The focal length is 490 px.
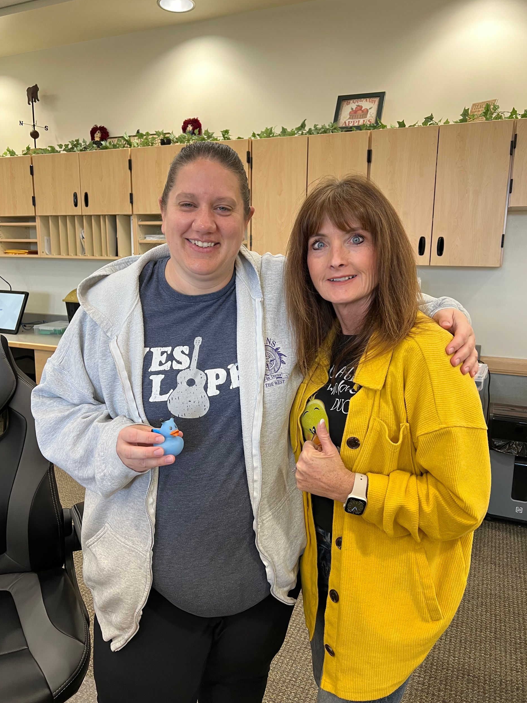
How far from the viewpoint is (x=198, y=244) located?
1102 mm

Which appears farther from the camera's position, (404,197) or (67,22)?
(67,22)

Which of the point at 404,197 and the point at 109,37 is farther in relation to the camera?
the point at 109,37

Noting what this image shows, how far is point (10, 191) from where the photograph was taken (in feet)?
13.4

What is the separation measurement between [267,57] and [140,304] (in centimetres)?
318

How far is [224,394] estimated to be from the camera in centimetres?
109

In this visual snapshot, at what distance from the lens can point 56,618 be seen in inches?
52.7

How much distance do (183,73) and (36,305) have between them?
2458 mm

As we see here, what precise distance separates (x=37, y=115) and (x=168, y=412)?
443 cm

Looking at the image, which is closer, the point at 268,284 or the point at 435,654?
the point at 268,284

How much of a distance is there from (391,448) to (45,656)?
1.01m

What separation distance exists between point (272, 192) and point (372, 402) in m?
2.56

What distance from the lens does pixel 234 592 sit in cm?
110

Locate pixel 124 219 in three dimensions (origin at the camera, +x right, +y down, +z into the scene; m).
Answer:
(-1.08, -1.02, 3.81)

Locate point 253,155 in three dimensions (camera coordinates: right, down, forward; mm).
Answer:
(-68, -1320, 3315)

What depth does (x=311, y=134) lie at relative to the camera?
10.4 ft

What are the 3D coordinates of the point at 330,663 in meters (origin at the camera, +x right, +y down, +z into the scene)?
(0.15, 0.70, 1.11)

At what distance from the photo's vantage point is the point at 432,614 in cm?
103

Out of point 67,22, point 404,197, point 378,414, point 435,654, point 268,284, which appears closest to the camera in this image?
point 378,414

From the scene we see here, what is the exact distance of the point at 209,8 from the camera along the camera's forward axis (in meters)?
3.47

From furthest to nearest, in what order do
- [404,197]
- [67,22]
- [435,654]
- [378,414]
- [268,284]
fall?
[67,22] > [404,197] > [435,654] > [268,284] > [378,414]

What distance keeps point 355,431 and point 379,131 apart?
2523 mm

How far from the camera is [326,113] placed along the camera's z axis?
137 inches
